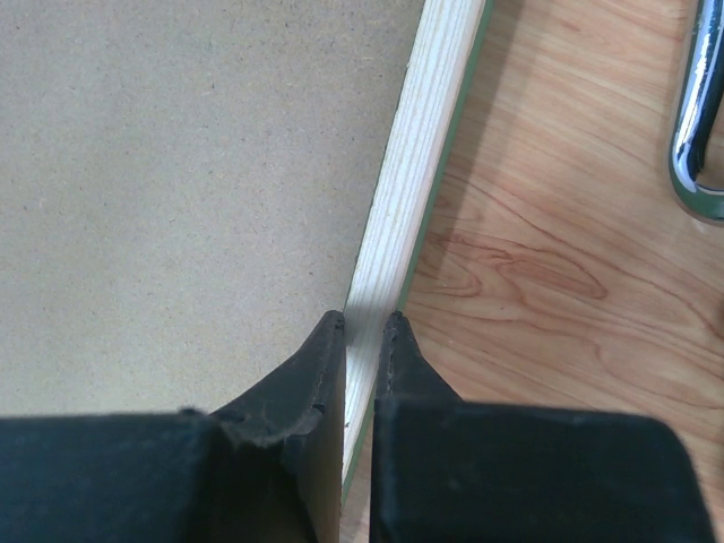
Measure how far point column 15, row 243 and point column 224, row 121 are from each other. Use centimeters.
Approx. 10.3 centimeters.
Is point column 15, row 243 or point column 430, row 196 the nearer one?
Point column 430, row 196.
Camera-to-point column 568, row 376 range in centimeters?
Approx. 15.4 centimeters.
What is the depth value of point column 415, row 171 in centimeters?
Approx. 14.0 centimeters.
